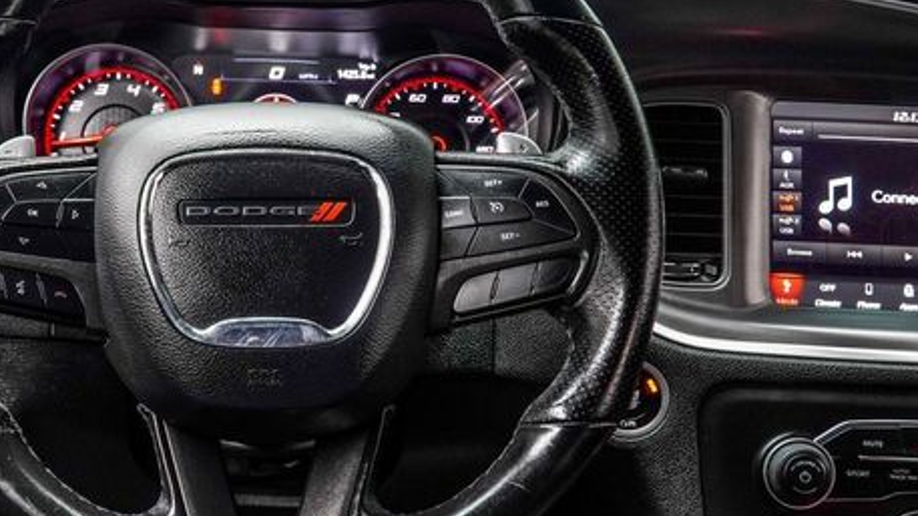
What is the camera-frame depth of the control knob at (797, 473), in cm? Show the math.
Edge pixels: (760, 472), (835, 472)
True size across the line of sight ≈ 4.5 cm
Size in pixels = 835 - 760 = 75 px
Focal length ≈ 1390 px
Depth = focal length × true size / size in pixels = 1390 × 4.5 / 75 = 83.4 cm
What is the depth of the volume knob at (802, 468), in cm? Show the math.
Edge pixels: (760, 473), (835, 473)
True size across the line of sight ≈ 4.5 cm
Size in pixels = 835 - 760 = 75 px
Depth = focal length × true size / size in pixels = 1390 × 4.5 / 75 = 83.4 cm
